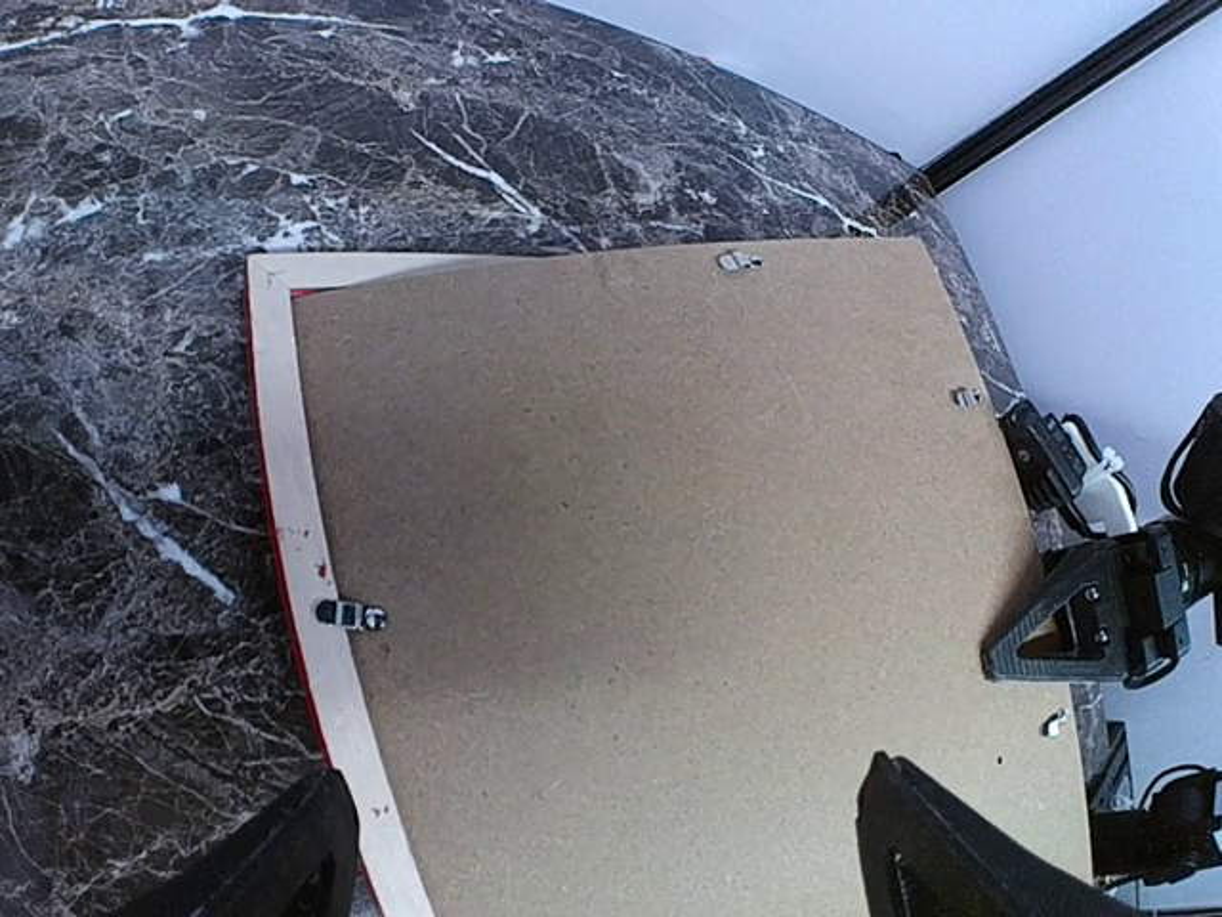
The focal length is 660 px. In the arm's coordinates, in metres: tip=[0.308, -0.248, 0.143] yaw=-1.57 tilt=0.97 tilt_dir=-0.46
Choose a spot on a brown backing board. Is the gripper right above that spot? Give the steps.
Brown backing board: at (684, 530)
Going straight down, the gripper lands at: (411, 766)
Error right in the picture ≈ 0.084 m
Error up in the picture ≈ 0.081 m
Picture right, in the arm's axes = (cos(yaw), sin(yaw)) = (cos(-1.57), sin(-1.57)) = (0.001, -1.000)
Picture up, in the arm's axes = (-sin(yaw), cos(yaw)) = (1.000, 0.001)
Move = error right × picture right + error up × picture up = 0.084 × (0.001, -1.000) + 0.081 × (1.000, 0.001) = (0.081, -0.084) m
Goal = tip + move = (0.308, -0.248) + (0.081, -0.084) = (0.389, -0.332) m
Length of the move = √(0.081² + (-0.084)²) = 0.117 m
Lined up (within 0.02 m)? 0.117 ≥ 0.02, so no
